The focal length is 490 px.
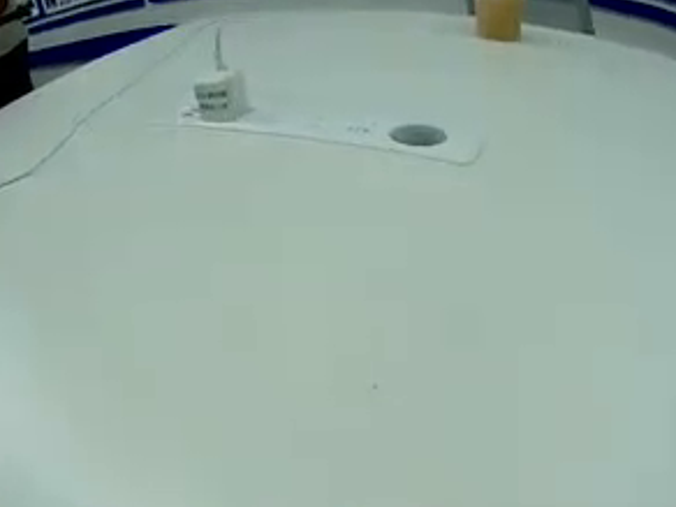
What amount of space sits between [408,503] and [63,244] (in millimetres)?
248

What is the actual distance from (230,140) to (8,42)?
224.1 cm

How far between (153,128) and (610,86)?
19.06 inches

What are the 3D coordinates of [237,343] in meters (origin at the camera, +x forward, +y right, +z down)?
(0.193, -0.041, 0.037)

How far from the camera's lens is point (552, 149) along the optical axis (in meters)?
0.326

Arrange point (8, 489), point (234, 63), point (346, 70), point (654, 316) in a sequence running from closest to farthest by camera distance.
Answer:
point (8, 489) → point (654, 316) → point (346, 70) → point (234, 63)

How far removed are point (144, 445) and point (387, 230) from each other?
0.157 m

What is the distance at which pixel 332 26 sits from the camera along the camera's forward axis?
0.734 m

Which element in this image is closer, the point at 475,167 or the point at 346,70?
the point at 475,167

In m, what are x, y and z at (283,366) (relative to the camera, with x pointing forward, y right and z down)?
(0.182, -0.020, 0.043)

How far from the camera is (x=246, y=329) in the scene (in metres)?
0.199

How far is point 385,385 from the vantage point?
172 mm

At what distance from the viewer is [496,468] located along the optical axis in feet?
0.463

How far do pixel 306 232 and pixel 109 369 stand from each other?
121 millimetres

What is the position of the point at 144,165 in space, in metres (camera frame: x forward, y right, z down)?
(0.347, -0.145, -0.070)

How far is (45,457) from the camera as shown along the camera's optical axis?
14.8 centimetres

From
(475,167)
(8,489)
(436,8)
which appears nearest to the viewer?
(8,489)

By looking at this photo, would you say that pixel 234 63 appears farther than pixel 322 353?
Yes

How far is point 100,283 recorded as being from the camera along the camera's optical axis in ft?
0.761

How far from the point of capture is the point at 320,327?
0.649 ft

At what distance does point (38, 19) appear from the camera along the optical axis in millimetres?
2895

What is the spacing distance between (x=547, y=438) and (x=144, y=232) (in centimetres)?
23.3
